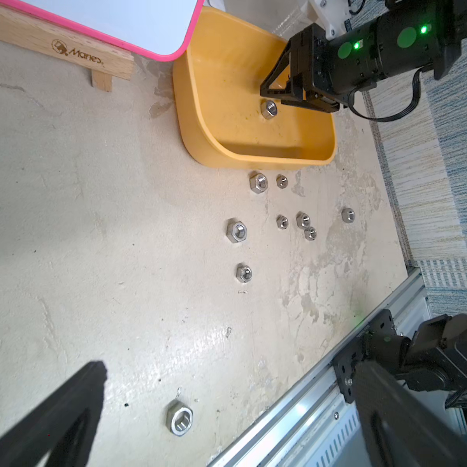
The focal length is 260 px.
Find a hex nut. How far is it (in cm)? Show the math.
Pixel: (179, 417)
Edges: (167, 410), (190, 427)
Size in the image = sqrt((190 - 167)^2 + (427 - 410)^2) = 29 px
Actual size: about 2.9 cm
Distance from the camera = focal length * actual size / size in the image = 260 * 2.9 / 29 = 26.0 cm
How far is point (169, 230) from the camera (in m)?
0.29
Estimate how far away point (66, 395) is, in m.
0.07
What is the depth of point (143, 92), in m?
0.30
